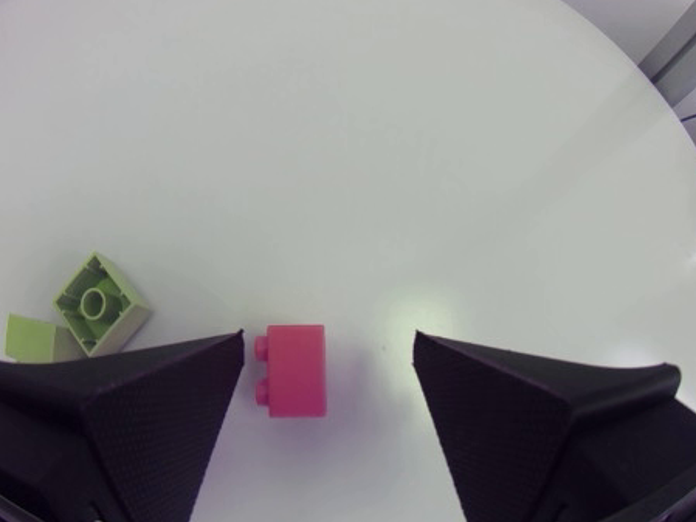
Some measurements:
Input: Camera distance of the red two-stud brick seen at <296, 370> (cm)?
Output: 11.0 cm.
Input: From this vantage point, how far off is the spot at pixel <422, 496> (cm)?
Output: 13.0 cm.
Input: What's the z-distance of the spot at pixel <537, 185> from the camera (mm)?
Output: 183 mm.
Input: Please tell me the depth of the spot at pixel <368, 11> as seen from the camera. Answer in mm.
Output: 209 mm.
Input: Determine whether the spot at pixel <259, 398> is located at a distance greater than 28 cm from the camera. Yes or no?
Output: No.
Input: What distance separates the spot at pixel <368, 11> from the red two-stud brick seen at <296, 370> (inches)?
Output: 9.4 in.
